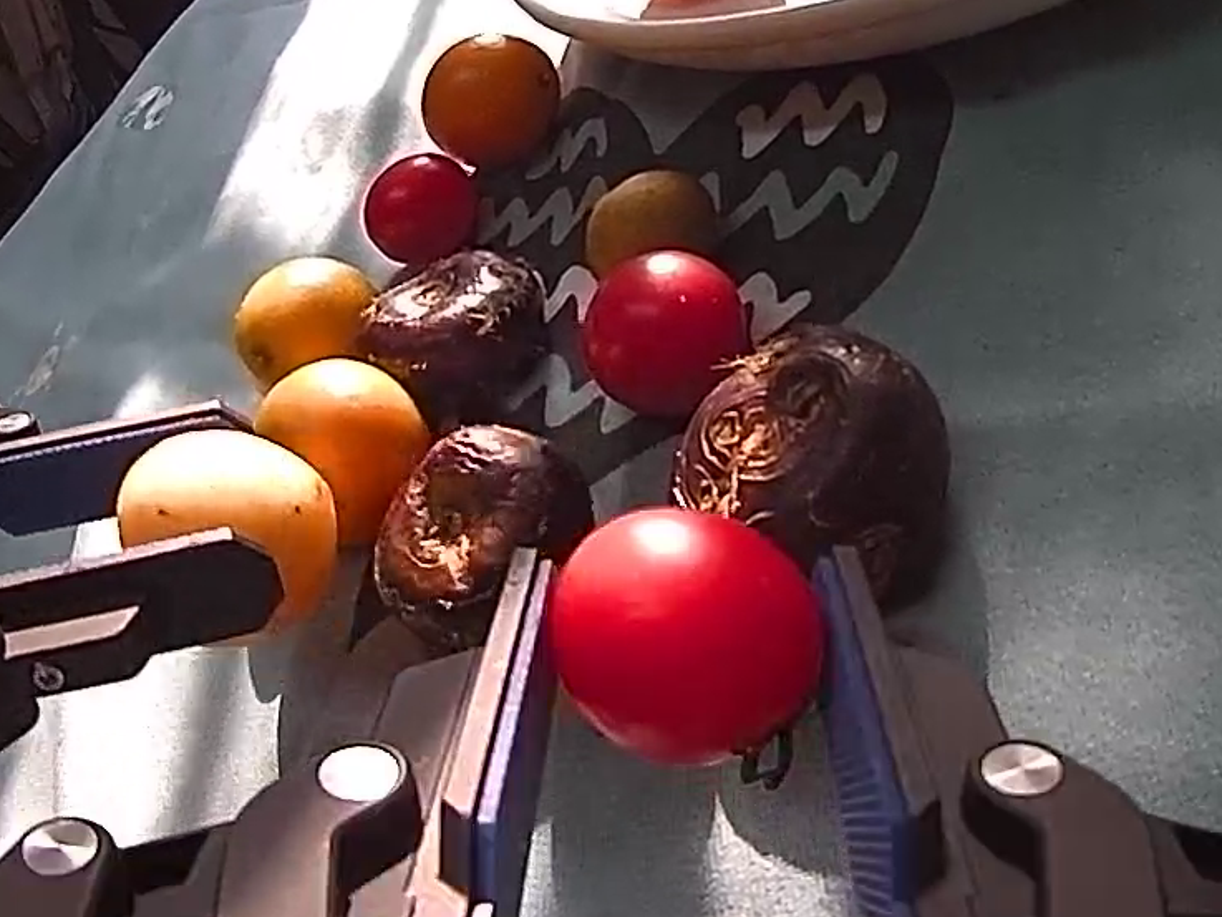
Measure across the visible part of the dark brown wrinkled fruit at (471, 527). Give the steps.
Physical size ~ 4.1 cm
Edges: (390, 610), (552, 446)
Size in the image = sqrt((552 - 390)**2 + (610 - 446)**2) = 231 px
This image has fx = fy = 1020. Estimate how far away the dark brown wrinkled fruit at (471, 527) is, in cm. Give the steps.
Depth = focal length * physical size / size in the image = 1020 * 4.1 / 231 = 18.1 cm
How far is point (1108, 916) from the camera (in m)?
0.060
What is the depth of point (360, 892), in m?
0.069
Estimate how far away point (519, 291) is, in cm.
22.1
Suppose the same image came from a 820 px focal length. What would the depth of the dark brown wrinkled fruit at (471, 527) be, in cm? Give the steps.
Depth = focal length * physical size / size in the image = 820 * 4.1 / 231 = 14.6 cm
